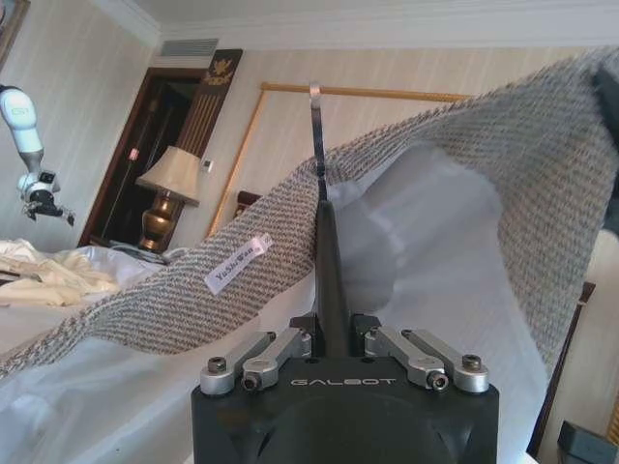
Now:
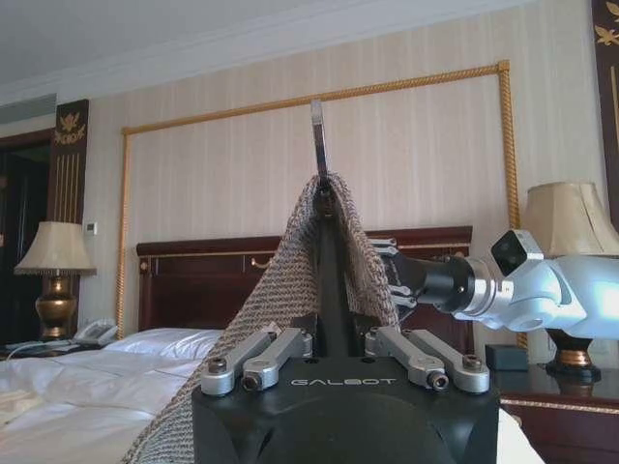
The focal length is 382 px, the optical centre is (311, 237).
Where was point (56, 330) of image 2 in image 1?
[151, 242]
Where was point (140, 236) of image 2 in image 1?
[245, 185]
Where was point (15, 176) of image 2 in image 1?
[164, 104]
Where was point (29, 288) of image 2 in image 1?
[143, 202]
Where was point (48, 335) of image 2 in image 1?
[144, 245]
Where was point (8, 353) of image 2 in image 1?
[110, 246]
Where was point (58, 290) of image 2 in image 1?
[163, 209]
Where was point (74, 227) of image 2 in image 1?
[194, 159]
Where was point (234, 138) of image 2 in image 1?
[361, 118]
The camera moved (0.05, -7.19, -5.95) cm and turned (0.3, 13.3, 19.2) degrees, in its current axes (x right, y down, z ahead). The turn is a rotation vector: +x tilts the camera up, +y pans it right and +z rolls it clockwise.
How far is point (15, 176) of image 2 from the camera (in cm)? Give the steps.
Match in image 1: (164, 104)
Lens distortion: small
Without the rotation = (164, 104) rotated by (-0.3, -13.3, -19.2) degrees = (9, 167)
Disparity in y = 167 - 176 = -9 px, too small to triangulate
Estimated depth ≈ 323.5 cm
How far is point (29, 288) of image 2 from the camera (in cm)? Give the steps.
Match in image 1: (143, 202)
Lens distortion: small
Without the rotation = (143, 202) rotated by (-0.3, -13.3, -19.2) degrees = (22, 281)
Disparity in x = 22 - 29 = -7 px, too small to triangulate
Estimated depth ≈ 320.8 cm
